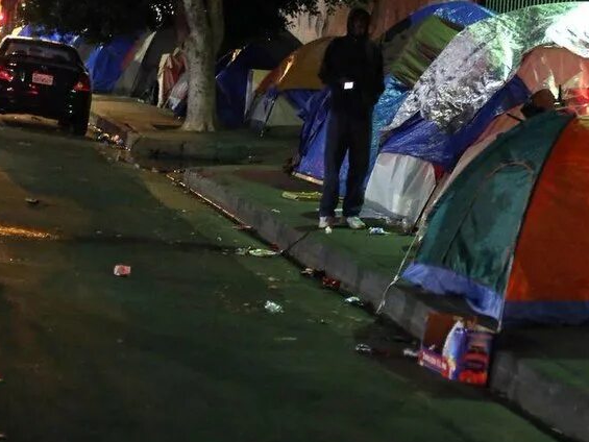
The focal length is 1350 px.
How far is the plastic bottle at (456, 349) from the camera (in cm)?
737.5
